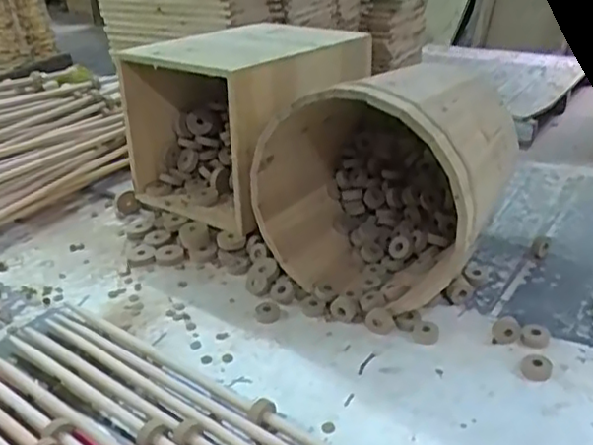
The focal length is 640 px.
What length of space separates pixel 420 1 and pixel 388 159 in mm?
1196

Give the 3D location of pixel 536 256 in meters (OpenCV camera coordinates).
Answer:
(0.269, 0.038, 0.713)

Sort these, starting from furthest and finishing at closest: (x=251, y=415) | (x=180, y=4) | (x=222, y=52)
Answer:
(x=180, y=4)
(x=222, y=52)
(x=251, y=415)

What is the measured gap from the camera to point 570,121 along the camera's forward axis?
2.38 m

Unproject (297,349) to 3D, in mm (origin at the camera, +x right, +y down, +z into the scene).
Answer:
(1, 122, 609)

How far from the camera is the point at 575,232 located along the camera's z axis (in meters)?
0.75

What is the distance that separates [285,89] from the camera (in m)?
0.73

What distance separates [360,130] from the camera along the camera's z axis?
0.74 m

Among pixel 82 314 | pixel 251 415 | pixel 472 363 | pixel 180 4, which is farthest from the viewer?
pixel 180 4

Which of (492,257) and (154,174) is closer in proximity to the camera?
(492,257)

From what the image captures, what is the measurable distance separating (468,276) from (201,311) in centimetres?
28.9

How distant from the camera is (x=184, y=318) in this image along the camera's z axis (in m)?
0.67

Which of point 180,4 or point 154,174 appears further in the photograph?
point 180,4

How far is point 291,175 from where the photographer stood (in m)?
0.69

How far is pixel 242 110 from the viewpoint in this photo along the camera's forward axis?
0.68 meters

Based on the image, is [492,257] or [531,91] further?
[531,91]

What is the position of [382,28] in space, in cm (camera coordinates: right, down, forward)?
(23.6, -53.2, 174.0)

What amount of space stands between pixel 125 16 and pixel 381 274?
937 millimetres

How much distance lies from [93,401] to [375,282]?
0.29 metres

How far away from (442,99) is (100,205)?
1.732 feet

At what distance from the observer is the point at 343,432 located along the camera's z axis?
51.4cm

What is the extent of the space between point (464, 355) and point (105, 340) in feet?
1.14

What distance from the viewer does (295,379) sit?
0.57m
